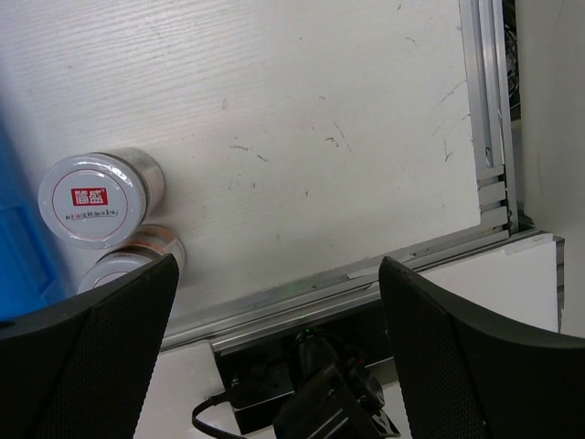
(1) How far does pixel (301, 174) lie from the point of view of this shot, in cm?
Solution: 33.9 cm
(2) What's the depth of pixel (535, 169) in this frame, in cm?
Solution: 41.7 cm
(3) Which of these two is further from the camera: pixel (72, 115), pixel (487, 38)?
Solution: Pixel (487, 38)
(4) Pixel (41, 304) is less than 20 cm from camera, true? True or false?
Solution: False
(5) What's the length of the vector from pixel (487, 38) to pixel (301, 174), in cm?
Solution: 23.7 cm
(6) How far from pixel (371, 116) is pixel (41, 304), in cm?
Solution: 32.1 cm
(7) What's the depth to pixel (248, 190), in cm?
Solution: 33.4 cm
